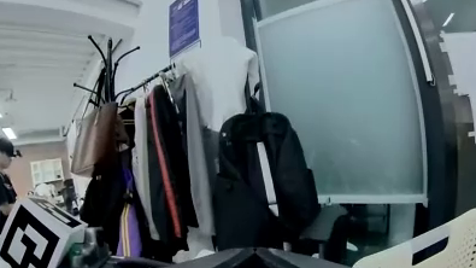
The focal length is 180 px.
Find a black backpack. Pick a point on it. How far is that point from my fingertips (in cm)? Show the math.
Where the fingertips would meet: at (244, 240), depth ≈ 10.7 cm
Black backpack: at (250, 217), depth ≈ 47.8 cm
Forward = object depth - fingertip depth = 47.8 - 10.7 = 37.1 cm
Right of the fingertips ≈ -0.8 cm
Down from the fingertips ≈ 11.9 cm
Straight-line distance = √(forward² + right² + down²) = √(37.1² + (-0.8)² + 11.9²) = 39.0 cm
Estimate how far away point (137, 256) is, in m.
0.639
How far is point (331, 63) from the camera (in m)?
0.946
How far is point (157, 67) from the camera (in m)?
1.150
